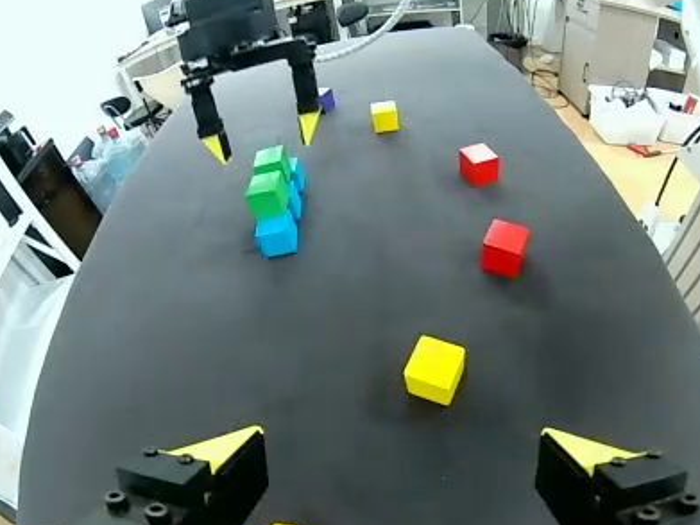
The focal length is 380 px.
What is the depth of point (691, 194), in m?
1.40
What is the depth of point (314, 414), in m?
0.25
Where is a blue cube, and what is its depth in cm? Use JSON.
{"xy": [278, 233], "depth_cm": 31.8}
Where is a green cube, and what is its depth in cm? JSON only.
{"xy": [265, 194], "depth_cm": 30.5}
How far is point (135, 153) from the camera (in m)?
1.64
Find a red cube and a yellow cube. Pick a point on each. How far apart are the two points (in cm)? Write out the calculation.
Red cube: pixel (503, 244), depth ~ 28.0 cm
Yellow cube: pixel (432, 373), depth ~ 22.7 cm
Offset across the image ~ 10.6 cm
Depth offset = 28.0 - 22.7 = 5.3 cm
Total distance = sqrt(offset across the image**2 + depth offset**2) = sqrt(10.6**2 + 5.3**2) = 11.9 cm
